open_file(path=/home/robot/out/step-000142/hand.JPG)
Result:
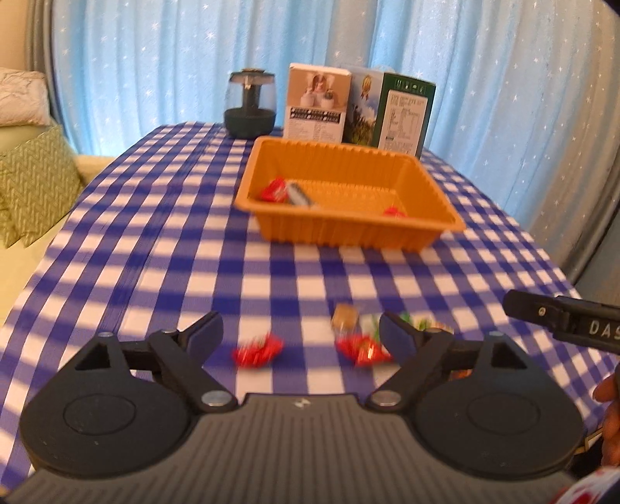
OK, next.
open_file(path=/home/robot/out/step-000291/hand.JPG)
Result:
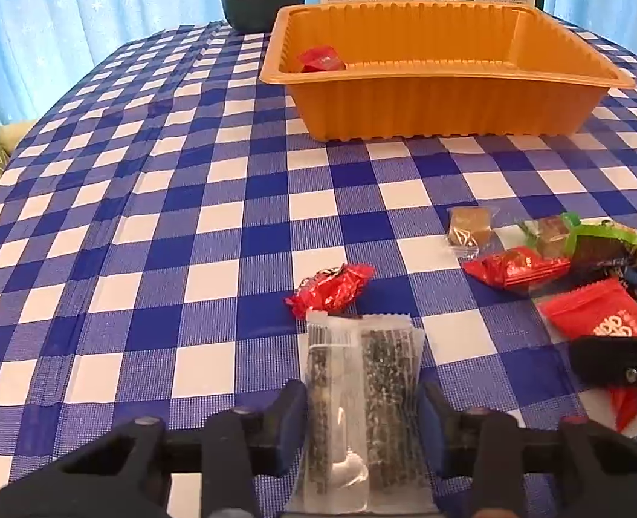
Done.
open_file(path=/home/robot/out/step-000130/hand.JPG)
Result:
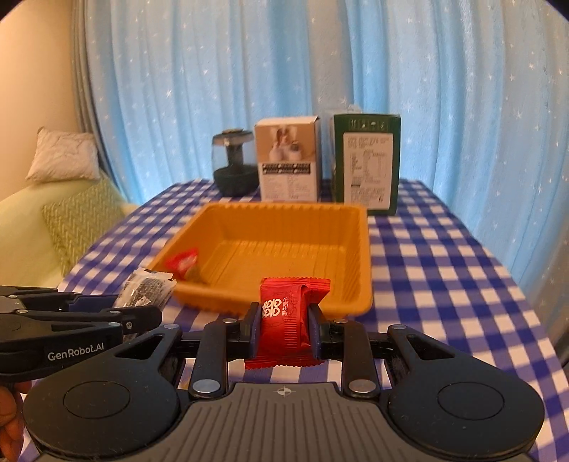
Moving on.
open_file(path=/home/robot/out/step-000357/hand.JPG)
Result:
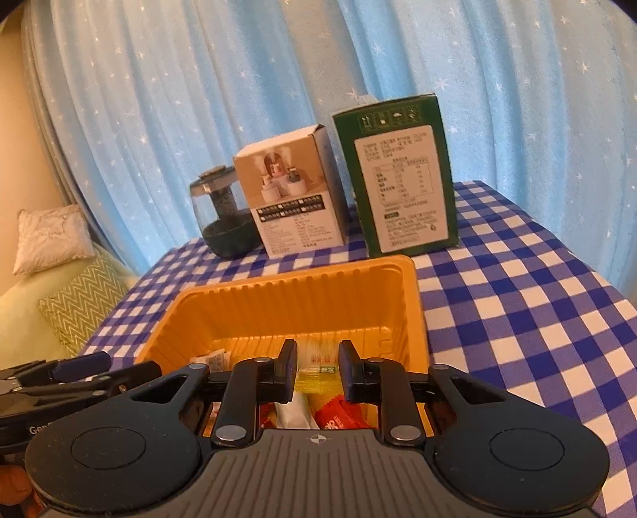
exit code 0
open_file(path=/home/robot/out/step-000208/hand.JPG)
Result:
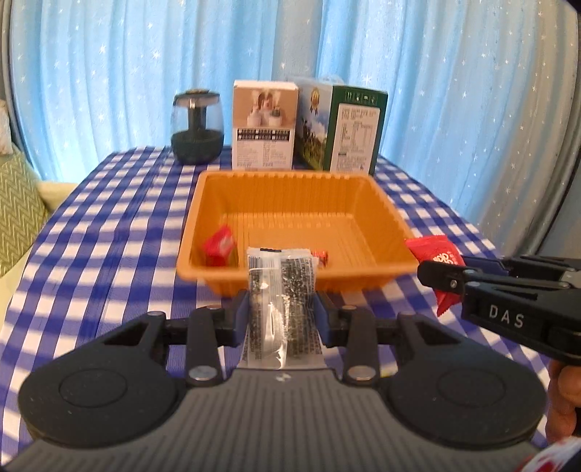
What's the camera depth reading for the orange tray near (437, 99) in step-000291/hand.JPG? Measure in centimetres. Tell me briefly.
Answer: Looks like 29.1 centimetres.
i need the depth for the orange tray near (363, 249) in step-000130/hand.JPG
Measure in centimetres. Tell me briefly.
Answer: That's 31.1 centimetres.
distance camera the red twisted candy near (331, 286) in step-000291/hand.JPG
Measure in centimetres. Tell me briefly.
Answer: Depth: 19.6 centimetres.
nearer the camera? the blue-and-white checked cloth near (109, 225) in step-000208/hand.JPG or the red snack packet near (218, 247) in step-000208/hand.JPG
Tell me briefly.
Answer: It looks like the red snack packet is nearer.
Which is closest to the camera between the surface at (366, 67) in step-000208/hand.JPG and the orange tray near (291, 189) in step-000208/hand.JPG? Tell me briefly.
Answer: Pretty sure it's the orange tray near (291, 189) in step-000208/hand.JPG.
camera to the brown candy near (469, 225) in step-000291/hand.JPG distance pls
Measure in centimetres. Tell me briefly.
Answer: It's 22.6 centimetres away.
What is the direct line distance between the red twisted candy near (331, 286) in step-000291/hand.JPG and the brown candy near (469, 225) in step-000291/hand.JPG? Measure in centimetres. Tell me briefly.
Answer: Somewhere around 8.5 centimetres.
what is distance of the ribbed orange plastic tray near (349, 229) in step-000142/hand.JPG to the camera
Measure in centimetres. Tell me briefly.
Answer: Maybe 32.8 centimetres.
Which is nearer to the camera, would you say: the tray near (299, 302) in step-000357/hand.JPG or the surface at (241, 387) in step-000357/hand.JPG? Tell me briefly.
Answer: It looks like the surface at (241, 387) in step-000357/hand.JPG is nearer.
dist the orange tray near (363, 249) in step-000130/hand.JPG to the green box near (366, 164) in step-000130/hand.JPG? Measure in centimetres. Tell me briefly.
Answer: Somewhere around 22.8 centimetres.
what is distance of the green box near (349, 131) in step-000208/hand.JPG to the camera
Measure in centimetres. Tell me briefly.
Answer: Looks like 49.3 centimetres.
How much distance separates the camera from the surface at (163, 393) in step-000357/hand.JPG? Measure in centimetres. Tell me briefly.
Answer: It's roughly 7.5 centimetres from the lens.
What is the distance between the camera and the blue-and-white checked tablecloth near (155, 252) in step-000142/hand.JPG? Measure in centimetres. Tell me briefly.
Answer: 30.8 centimetres, roughly.
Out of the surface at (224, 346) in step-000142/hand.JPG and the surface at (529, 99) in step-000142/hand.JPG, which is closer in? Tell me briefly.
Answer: Looks like the surface at (224, 346) in step-000142/hand.JPG.
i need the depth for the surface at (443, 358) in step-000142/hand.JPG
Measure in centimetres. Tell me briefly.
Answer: The surface at (443, 358) in step-000142/hand.JPG sits about 7.6 centimetres away.
